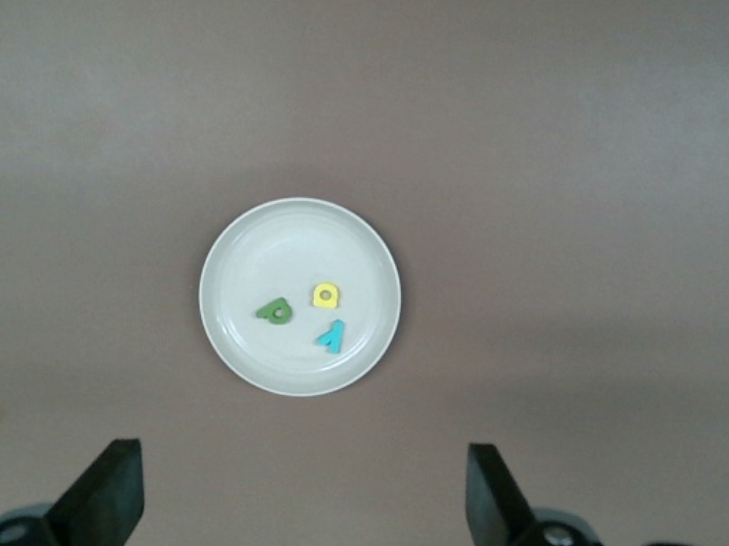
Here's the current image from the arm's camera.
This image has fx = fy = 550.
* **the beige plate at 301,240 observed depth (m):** 0.56
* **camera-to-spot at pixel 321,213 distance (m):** 0.54
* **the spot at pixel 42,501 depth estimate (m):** 0.60
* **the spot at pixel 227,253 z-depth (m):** 0.55
